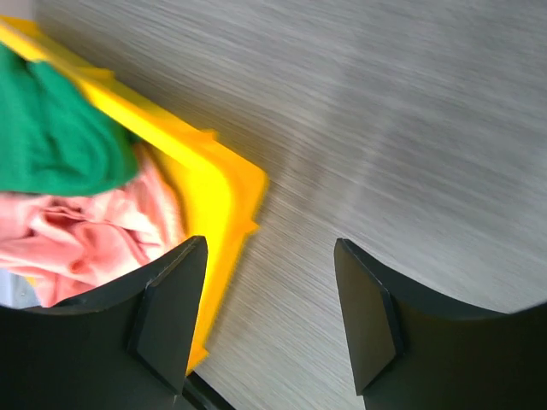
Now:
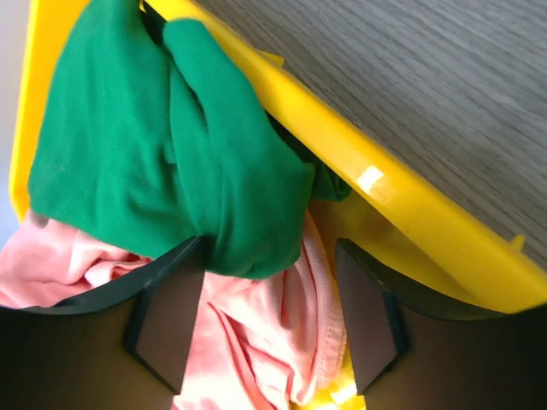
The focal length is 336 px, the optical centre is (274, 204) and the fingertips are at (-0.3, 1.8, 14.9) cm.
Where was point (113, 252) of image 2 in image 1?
[40, 204]
